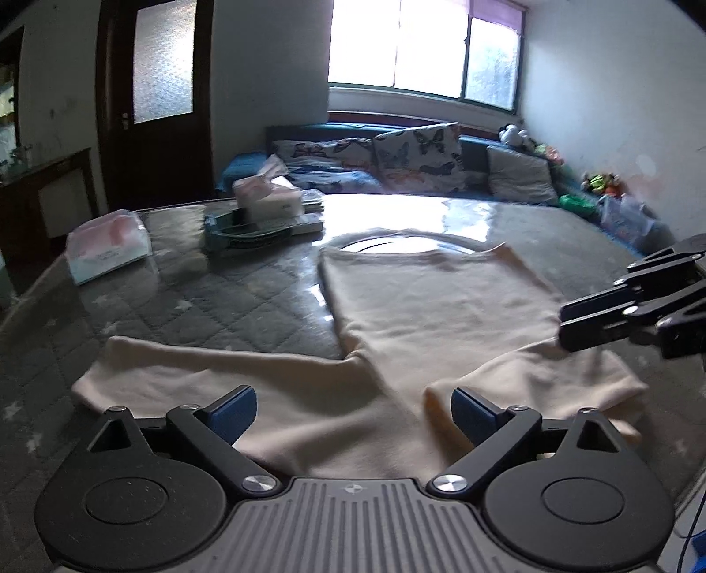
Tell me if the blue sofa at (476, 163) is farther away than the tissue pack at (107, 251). yes
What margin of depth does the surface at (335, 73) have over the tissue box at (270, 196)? 1.856m
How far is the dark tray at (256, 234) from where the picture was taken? 0.422m
